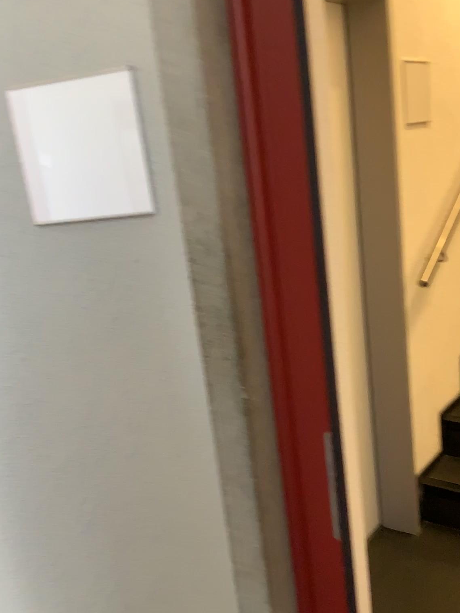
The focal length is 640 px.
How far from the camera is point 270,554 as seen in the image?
3.69ft

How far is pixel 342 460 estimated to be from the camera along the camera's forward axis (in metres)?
1.16

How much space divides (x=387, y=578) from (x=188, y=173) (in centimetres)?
191

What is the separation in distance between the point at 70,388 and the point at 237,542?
0.40 meters

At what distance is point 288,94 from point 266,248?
0.24 meters

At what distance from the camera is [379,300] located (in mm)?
2394

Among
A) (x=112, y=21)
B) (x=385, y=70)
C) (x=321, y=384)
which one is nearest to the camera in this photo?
(x=112, y=21)

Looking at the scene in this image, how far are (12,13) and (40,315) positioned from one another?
18.7 inches

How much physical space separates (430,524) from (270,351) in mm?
1873

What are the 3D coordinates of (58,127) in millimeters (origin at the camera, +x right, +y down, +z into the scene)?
(-267, -278, 1021)

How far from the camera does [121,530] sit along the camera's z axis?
3.93 ft

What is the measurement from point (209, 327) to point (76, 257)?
26 cm

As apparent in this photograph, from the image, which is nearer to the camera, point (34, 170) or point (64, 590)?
point (34, 170)

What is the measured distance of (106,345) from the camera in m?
1.10

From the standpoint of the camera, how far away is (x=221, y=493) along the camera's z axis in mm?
1074

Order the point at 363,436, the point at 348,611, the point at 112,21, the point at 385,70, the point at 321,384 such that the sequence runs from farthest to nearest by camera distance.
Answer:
1. the point at 363,436
2. the point at 385,70
3. the point at 348,611
4. the point at 321,384
5. the point at 112,21

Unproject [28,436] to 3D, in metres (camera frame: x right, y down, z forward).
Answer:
(-0.37, 0.24, 1.20)

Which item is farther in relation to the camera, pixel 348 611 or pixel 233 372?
pixel 348 611

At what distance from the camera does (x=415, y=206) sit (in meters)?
2.47

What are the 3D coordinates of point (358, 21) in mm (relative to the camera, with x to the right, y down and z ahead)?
(427, -949, 2176)

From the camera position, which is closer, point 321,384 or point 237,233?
point 237,233

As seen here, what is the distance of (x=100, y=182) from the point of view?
1.02 meters

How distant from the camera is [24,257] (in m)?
1.10
